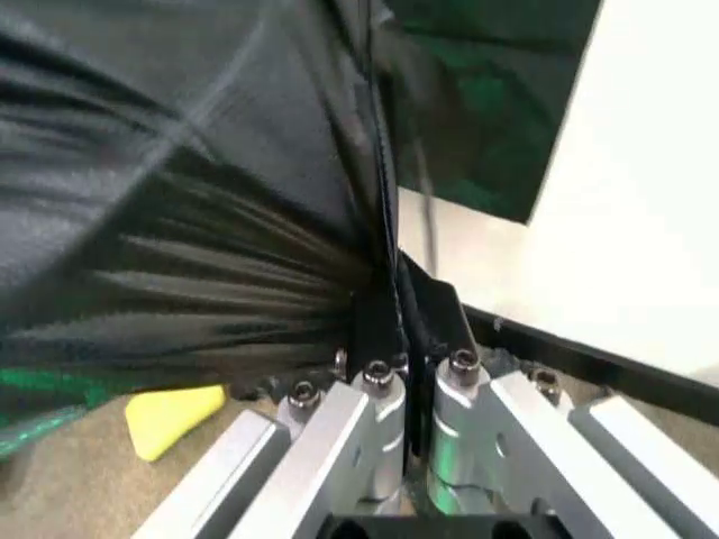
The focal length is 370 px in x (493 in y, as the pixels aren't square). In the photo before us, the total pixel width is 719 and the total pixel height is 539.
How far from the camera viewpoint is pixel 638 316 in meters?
0.40

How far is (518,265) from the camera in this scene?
1.382ft

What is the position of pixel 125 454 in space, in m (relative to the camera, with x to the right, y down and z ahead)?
(-0.289, 0.173, 0.457)

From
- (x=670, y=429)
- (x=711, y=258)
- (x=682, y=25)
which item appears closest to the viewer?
(x=682, y=25)

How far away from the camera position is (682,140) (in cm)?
29.3

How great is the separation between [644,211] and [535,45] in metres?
0.17

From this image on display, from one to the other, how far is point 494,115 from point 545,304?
8.28 inches

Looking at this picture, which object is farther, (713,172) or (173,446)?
(173,446)

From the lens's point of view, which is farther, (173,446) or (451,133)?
(173,446)

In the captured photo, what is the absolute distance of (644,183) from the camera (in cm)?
32.1

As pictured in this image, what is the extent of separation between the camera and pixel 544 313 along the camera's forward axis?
0.45 metres

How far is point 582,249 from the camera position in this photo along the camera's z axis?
0.38 metres

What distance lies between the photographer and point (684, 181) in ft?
1.01

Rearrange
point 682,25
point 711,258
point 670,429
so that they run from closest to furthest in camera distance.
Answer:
1. point 682,25
2. point 711,258
3. point 670,429

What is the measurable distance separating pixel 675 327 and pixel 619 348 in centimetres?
6.0

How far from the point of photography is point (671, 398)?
44.1 centimetres

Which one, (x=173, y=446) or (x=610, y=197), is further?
(x=173, y=446)

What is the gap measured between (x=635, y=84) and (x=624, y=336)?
0.784ft

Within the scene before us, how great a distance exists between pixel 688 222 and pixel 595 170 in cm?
8.9

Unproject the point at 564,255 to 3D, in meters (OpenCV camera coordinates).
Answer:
(0.227, -0.013, 0.391)

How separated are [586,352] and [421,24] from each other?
36.2 centimetres

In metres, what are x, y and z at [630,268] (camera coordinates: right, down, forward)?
(0.285, -0.002, 0.371)

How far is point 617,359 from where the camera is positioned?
1.455ft
